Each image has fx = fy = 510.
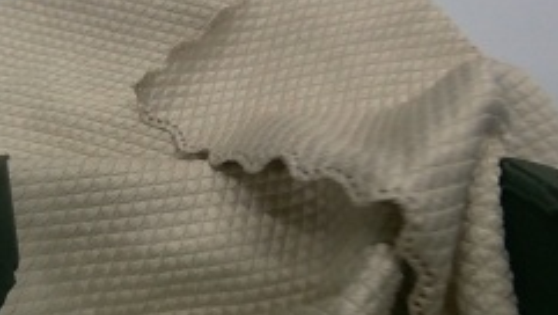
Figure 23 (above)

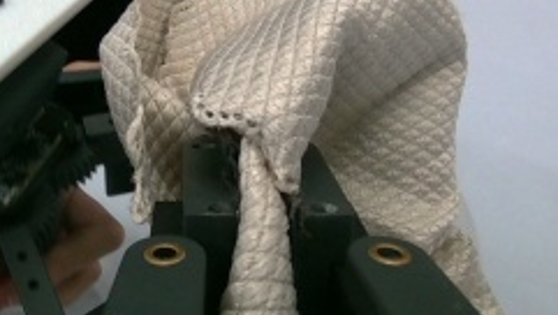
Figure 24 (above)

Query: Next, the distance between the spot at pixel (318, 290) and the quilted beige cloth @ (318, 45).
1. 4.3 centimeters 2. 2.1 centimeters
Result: 1. 4.3 centimeters
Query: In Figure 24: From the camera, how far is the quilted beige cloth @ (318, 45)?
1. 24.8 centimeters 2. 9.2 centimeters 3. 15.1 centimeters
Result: 2. 9.2 centimeters
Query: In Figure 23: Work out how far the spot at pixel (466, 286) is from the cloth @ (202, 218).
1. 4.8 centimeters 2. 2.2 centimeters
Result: 1. 4.8 centimeters
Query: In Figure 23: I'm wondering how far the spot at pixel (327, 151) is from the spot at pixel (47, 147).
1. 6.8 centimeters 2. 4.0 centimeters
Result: 1. 6.8 centimeters
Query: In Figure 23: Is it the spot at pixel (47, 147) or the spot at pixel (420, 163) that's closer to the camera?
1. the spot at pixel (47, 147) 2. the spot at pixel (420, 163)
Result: 2. the spot at pixel (420, 163)
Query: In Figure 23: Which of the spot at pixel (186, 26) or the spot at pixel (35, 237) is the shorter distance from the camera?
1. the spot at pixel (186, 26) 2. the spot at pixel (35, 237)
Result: 2. the spot at pixel (35, 237)
